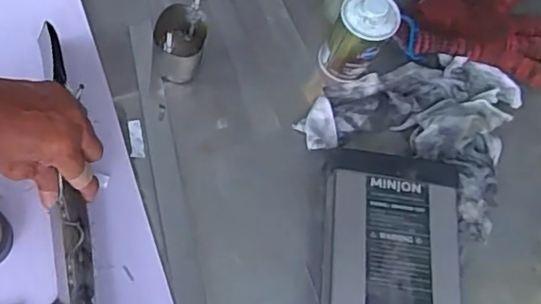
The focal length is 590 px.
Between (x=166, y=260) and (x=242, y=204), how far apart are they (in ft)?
0.312

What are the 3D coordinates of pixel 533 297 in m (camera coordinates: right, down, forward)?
(0.238, 0.133, 0.590)

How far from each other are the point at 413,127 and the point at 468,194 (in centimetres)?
8.1

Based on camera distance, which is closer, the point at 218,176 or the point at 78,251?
the point at 78,251

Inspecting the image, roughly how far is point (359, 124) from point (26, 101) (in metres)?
0.328

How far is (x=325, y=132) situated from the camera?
1.936 feet

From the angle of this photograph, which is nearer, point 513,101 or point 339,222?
point 339,222

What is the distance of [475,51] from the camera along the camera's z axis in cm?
65.5

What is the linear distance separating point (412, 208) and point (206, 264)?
19.2cm

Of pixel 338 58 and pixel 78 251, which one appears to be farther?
pixel 338 58

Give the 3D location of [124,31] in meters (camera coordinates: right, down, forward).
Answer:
(-0.155, -0.128, 0.604)

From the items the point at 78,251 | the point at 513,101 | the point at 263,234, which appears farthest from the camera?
the point at 513,101

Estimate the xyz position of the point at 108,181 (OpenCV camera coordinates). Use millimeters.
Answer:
(-152, 28, 539)

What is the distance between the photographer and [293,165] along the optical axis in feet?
1.938

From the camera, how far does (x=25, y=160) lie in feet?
1.395

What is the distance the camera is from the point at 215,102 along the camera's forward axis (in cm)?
60.7

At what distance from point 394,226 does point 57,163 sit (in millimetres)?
293

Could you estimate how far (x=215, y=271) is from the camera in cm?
55.2

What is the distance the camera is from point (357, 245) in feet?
1.724

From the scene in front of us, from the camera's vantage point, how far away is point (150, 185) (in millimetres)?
557

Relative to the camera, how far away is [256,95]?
63.2 cm

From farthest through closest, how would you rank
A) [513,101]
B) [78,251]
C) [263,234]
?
[513,101] > [263,234] > [78,251]

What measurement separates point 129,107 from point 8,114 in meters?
0.176
